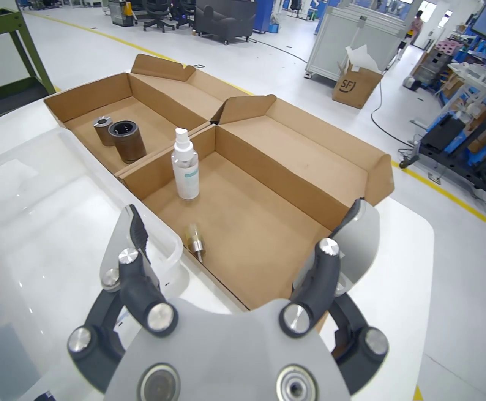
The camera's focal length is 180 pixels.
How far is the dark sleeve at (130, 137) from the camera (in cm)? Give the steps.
Physical size: about 5.1 cm
Opposite edges: (115, 146), (140, 133)
Size in pixels = sqrt((140 - 115)^2 + (146 - 133)^2) = 28 px
Depth = focal length * physical size / size in pixels = 180 * 5.1 / 28 = 32.8 cm
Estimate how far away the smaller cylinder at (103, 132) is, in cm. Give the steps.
Physical size: about 5.9 cm
Opposite edges: (102, 116), (104, 145)
Size in pixels = sqrt((104 - 102)^2 + (145 - 116)^2) = 29 px
Depth = focal length * physical size / size in pixels = 180 * 5.9 / 29 = 36.6 cm
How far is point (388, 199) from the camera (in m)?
0.404
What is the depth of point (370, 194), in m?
0.316
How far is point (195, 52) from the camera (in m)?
2.568
